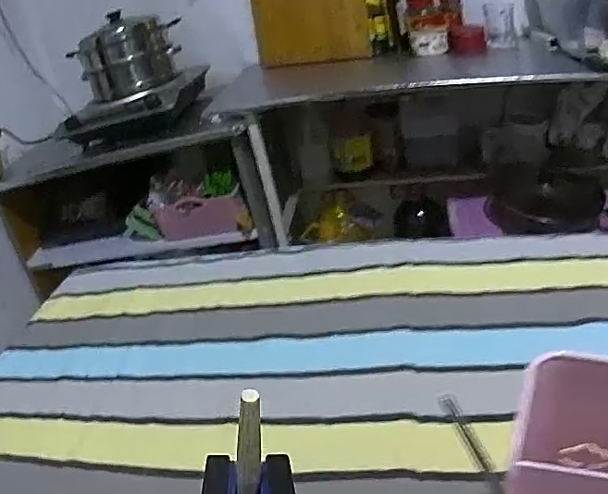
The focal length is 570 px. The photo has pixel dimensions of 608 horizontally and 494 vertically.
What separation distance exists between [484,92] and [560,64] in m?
0.34

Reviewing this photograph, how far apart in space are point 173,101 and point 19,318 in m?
0.77

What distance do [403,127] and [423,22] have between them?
0.29m

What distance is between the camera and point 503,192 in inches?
52.87

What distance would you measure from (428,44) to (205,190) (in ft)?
2.18

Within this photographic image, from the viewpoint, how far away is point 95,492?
0.37 metres

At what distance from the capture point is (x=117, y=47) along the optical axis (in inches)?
50.72

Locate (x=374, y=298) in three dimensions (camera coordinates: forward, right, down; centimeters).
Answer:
(51.8, 6.4, 4.6)

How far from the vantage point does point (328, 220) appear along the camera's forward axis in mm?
1579

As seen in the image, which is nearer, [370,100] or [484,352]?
[484,352]

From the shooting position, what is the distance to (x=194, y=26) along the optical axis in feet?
5.11

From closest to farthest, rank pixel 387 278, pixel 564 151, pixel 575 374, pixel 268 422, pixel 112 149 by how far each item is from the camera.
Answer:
1. pixel 575 374
2. pixel 268 422
3. pixel 387 278
4. pixel 112 149
5. pixel 564 151

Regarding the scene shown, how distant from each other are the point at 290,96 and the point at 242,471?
114.3 centimetres

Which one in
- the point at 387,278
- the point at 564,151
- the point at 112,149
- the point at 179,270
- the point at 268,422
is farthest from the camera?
the point at 564,151

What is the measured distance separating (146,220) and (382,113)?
2.226 ft

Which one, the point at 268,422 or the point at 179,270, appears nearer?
the point at 268,422

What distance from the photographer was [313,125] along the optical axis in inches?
59.20

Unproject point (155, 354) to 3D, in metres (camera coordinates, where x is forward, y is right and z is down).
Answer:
(0.506, -0.136, 0.098)

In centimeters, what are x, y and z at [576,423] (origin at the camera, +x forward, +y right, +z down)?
(22.4, 12.4, 7.3)

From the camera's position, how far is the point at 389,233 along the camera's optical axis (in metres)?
1.68

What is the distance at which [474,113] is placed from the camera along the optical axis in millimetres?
1491

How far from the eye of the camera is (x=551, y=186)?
50.35 inches

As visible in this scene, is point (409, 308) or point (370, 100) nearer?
point (409, 308)
